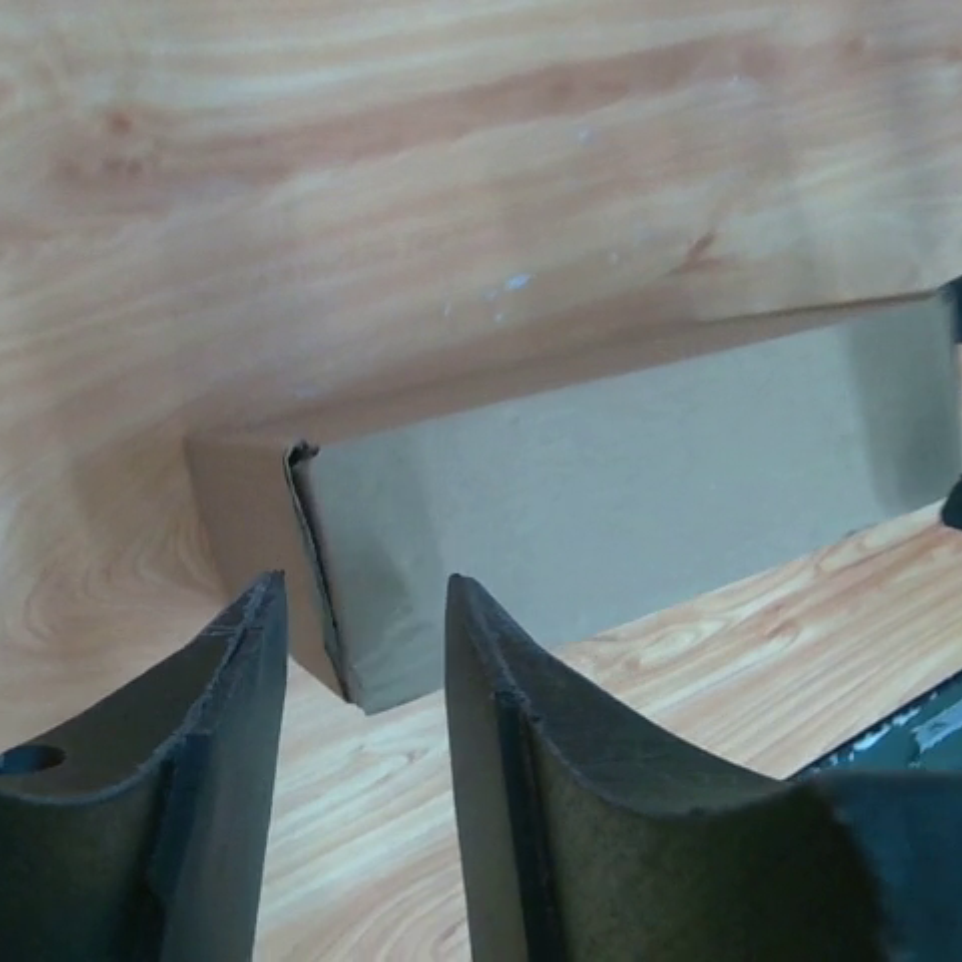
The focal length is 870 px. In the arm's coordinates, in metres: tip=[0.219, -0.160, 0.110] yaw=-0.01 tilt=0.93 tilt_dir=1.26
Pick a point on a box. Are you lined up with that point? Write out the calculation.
Box: at (614, 475)
Going straight down, the gripper lands at: (349, 585)
Offset right in the image ≈ 0.058 m
Offset up in the image ≈ 0.020 m
Image right, in the arm's axes = (cos(yaw), sin(yaw)) = (cos(-0.01), sin(-0.01)) = (1.000, -0.010)
Image up, in the arm's axes = (-sin(yaw), cos(yaw)) = (0.010, 1.000)
Move = offset right × image right + offset up × image up = 0.058 × (1.000, -0.010) + 0.020 × (0.010, 1.000) = (0.058, 0.019) m
Goal = tip + move = (0.219, -0.160) + (0.058, 0.019) = (0.277, -0.141) m
Length of the move = √(0.058² + 0.019²) = 0.061 m
Lined up (within 0.02 m)? 0.061 ≥ 0.02, so no
